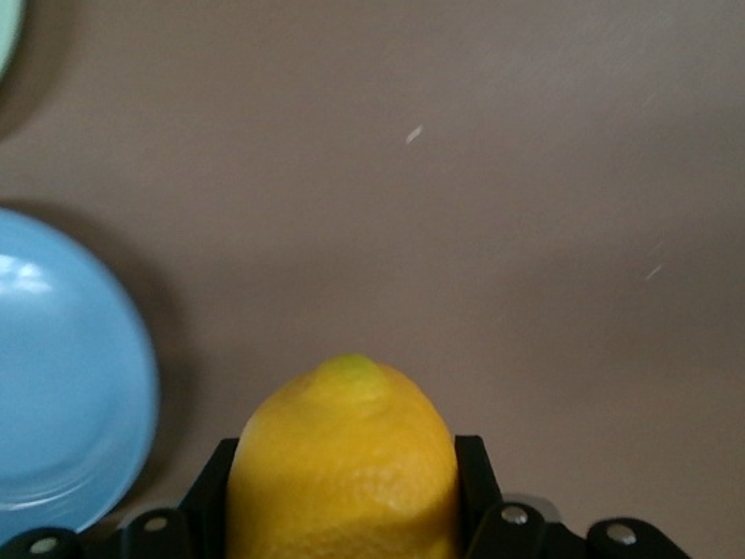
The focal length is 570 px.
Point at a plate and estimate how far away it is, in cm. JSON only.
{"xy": [37, 391], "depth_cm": 31.6}
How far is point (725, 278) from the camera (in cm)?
32.6
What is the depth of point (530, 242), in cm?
32.0
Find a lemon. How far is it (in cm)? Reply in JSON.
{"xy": [343, 493], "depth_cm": 11.3}
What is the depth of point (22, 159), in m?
0.303
